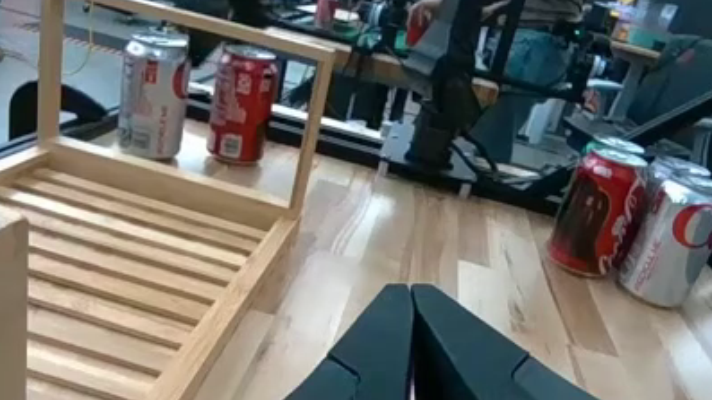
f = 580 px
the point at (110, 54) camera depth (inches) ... 169.1
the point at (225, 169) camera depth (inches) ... 25.3
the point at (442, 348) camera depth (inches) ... 3.1
